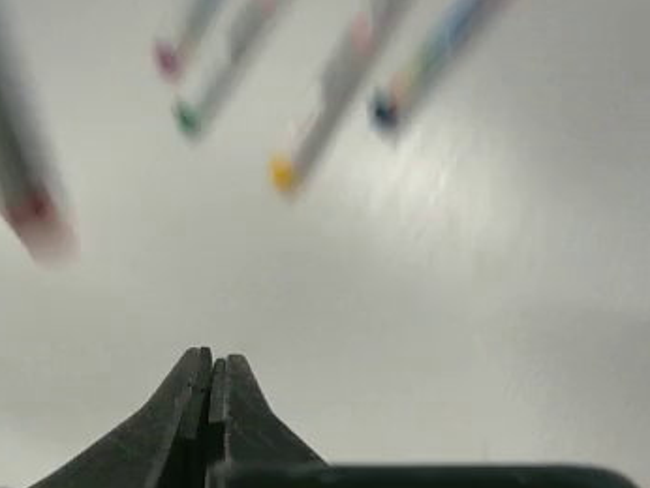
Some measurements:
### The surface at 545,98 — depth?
25.4 cm

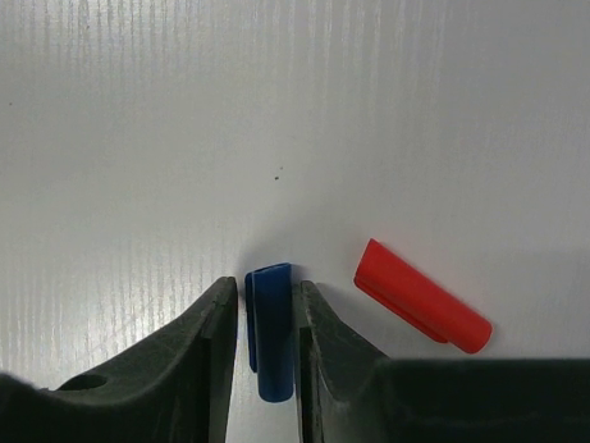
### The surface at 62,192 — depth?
15.7 cm

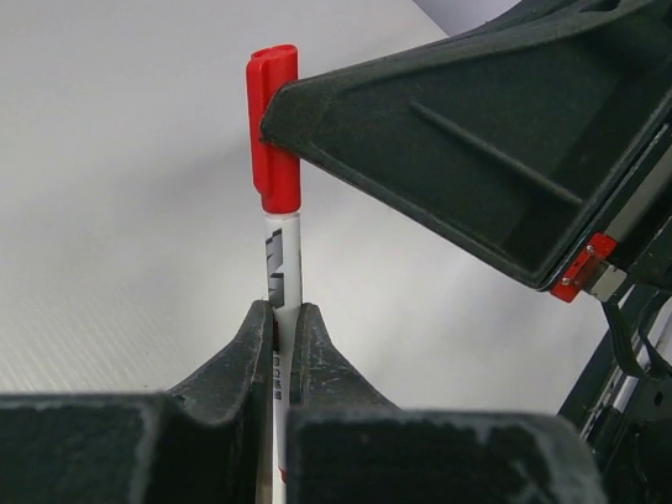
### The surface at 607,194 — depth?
11.9 cm

